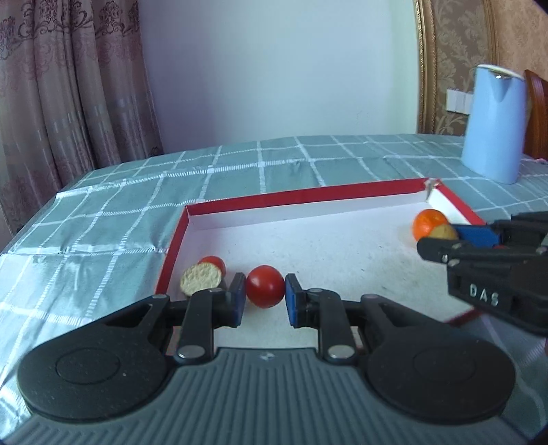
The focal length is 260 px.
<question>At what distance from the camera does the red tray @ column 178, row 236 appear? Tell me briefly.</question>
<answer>It's 24.8 centimetres away.</answer>
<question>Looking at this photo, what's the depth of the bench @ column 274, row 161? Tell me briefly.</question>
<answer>It's 45.7 centimetres away.</answer>
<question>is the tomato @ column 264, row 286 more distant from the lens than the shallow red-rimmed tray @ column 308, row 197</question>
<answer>No</answer>
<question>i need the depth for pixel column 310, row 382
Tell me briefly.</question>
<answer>Roughly 5.0 centimetres.</answer>
